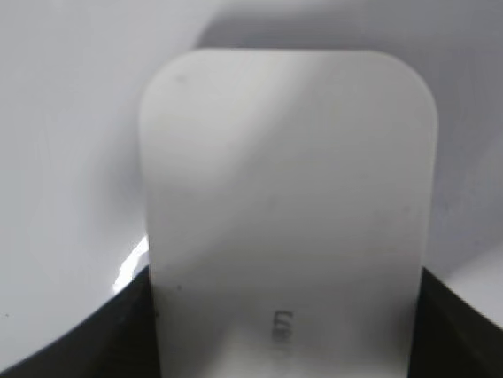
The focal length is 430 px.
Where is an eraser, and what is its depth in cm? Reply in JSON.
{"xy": [288, 223], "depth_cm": 9.3}
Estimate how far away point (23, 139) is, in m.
0.152
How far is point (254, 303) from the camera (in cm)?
9.8
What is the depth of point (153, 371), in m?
0.101
